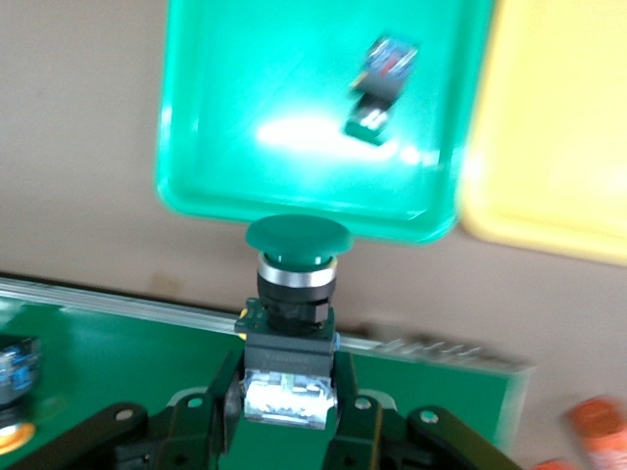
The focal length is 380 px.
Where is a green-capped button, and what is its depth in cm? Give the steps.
Pixel: (297, 242)
Endpoints: (248, 242), (353, 242)
Apparent size = 353 - 248 = 105 px
True size ≈ 4.0 cm
Depth = focal length · true size / apparent size = 380 · 4.0 / 105 = 14.5 cm
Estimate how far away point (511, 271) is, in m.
0.341
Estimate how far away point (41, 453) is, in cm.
9.5
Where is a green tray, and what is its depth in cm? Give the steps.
Pixel: (258, 103)
Endpoints: (163, 97), (469, 122)
Apparent size = √((469 - 163)² + (122 - 97)²) = 307 px
True size ≈ 24.9 cm
Depth = focal length · true size / apparent size = 380 · 24.9 / 307 = 30.8 cm
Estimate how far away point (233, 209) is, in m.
0.318
